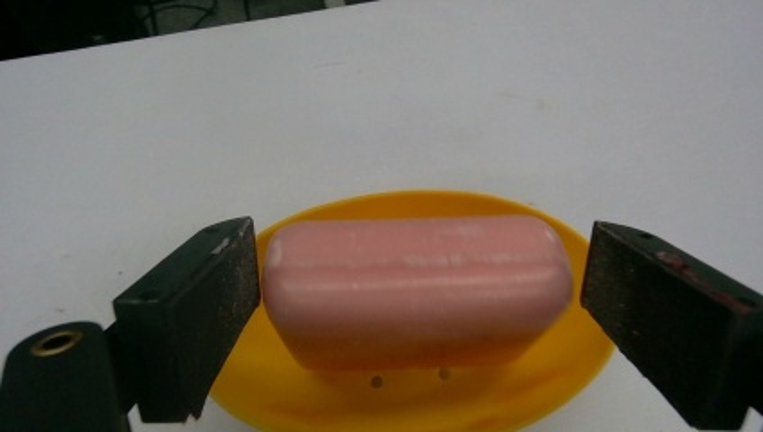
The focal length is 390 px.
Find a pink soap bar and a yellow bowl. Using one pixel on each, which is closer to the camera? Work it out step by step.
Pink soap bar: pixel (396, 292), depth ≈ 9.2 cm
Yellow bowl: pixel (285, 398), depth ≈ 12.2 cm
Depths: 9.2 < 12.2
Answer: pink soap bar
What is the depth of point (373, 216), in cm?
13.2
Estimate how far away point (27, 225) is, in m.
0.187
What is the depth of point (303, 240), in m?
0.091
